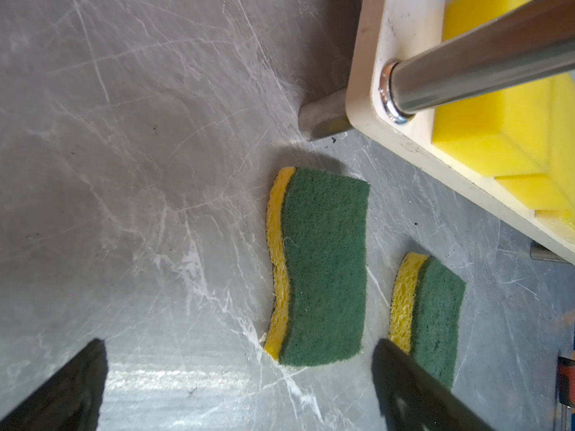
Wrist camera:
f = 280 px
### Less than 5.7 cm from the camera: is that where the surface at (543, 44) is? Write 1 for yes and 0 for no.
0

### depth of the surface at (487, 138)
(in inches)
6.2 in.

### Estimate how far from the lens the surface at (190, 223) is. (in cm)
14.9 cm.

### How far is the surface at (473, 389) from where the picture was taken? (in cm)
36.9 cm.

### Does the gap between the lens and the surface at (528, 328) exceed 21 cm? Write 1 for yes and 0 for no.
1

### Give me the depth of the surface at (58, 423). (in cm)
6.3 cm.

